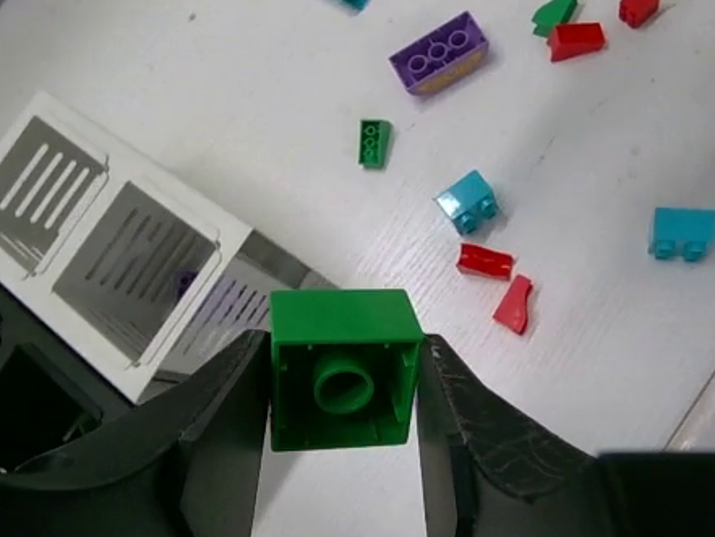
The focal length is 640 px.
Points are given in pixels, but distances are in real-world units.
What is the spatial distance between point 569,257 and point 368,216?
139 mm

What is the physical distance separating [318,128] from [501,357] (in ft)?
0.711

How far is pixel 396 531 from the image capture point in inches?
15.36

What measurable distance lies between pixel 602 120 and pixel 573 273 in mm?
104

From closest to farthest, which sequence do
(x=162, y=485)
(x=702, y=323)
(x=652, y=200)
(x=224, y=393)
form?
(x=162, y=485), (x=224, y=393), (x=702, y=323), (x=652, y=200)

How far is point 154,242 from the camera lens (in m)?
0.400

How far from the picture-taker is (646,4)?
1.345 feet

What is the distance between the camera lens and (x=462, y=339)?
0.407m

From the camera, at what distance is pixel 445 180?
0.438 meters

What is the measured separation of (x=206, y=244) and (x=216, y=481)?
0.363 metres

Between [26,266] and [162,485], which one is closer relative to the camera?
[162,485]

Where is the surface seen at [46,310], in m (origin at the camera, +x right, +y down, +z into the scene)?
(-0.171, 0.023, 0.350)

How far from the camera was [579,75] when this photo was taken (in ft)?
1.401

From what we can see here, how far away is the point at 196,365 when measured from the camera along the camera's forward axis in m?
0.363

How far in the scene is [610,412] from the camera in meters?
0.369

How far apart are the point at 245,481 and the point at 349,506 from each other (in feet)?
0.999

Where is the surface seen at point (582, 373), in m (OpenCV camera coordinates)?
(0.136, 0.063, 0.380)

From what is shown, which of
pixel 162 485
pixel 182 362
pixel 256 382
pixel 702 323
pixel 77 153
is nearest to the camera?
pixel 162 485

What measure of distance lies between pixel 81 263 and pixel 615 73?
355mm

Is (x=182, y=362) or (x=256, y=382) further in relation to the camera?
(x=182, y=362)

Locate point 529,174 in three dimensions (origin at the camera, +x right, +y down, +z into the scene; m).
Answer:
(0.114, -0.062, 0.421)

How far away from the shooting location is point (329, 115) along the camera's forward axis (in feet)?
1.576
